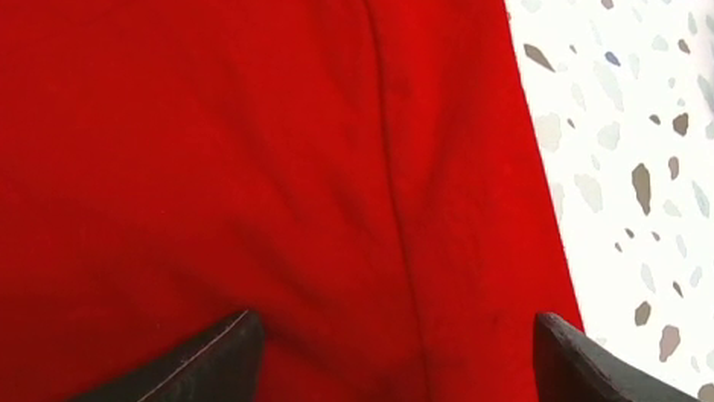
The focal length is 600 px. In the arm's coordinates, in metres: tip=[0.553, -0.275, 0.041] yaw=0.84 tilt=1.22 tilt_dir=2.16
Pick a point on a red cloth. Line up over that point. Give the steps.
Red cloth: at (215, 104)
Where the gripper would land: (354, 334)
Gap right in the image ≈ -0.044 m
Gap up in the image ≈ 0.057 m
Image right, in the arm's axes = (cos(yaw), sin(yaw)) = (cos(0.84), sin(0.84)) = (0.667, 0.745)
Image up, in the arm's axes = (-sin(yaw), cos(yaw)) = (-0.745, 0.667)
Move = gap right * image right + gap up * image up = -0.044 * (0.667, 0.745) + 0.057 * (-0.745, 0.667) = (-0.072, 0.005) m
Target = tip + move = (0.553, -0.275) + (-0.072, 0.005) = (0.481, -0.270) m
Distance to move = sqrt((-0.072)^2 + 0.005^2) = 0.072 m
Lined up before moving (within 0.02 m)? 0.072 >= 0.02, so no
